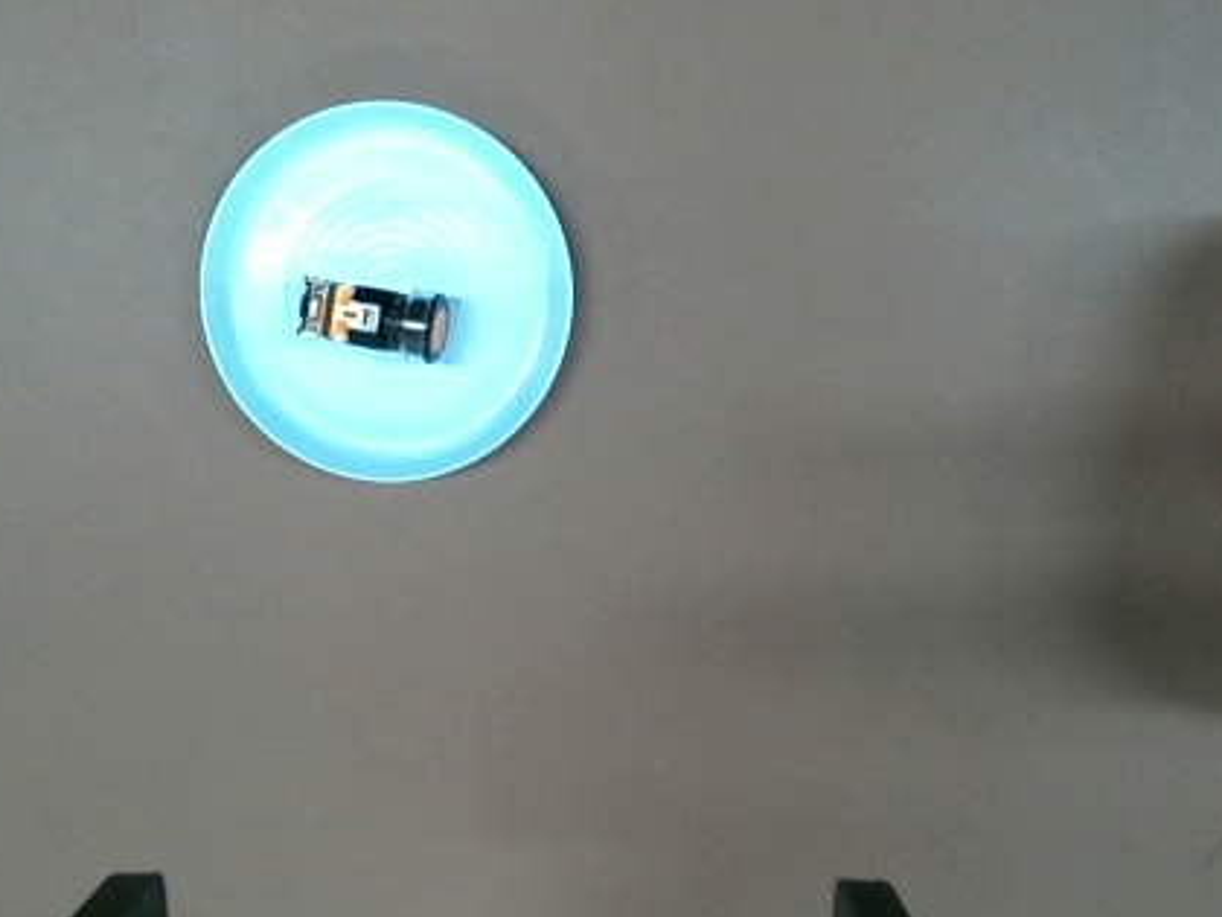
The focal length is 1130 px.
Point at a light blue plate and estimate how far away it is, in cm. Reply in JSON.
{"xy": [391, 196], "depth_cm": 56.2}
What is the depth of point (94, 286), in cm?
57.8
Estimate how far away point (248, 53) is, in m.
0.557
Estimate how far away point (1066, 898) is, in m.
0.619
